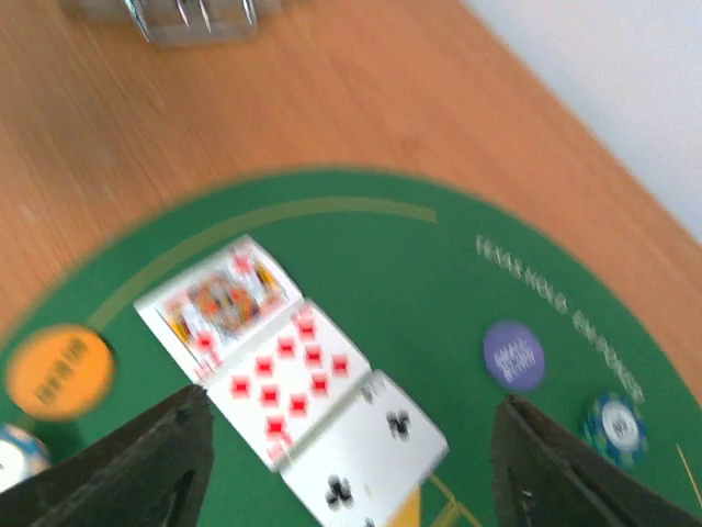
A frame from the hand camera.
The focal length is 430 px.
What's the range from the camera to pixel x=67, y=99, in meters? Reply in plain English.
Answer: The distance between the lens and pixel x=67, y=99 is 0.318 meters.
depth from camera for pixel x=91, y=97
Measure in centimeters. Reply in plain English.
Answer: From the viewpoint of this photo, pixel x=91, y=97 is 32.3 centimeters away.
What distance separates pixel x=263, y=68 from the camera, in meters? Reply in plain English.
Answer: Relative to the camera, pixel x=263, y=68 sits at a depth of 0.377 meters.
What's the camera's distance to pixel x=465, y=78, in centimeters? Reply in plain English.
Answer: Pixel x=465, y=78 is at a depth of 43.4 centimeters.
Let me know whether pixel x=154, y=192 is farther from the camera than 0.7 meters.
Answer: No
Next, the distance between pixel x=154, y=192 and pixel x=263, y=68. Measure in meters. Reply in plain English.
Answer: The estimated distance from pixel x=263, y=68 to pixel x=154, y=192 is 0.157 meters.
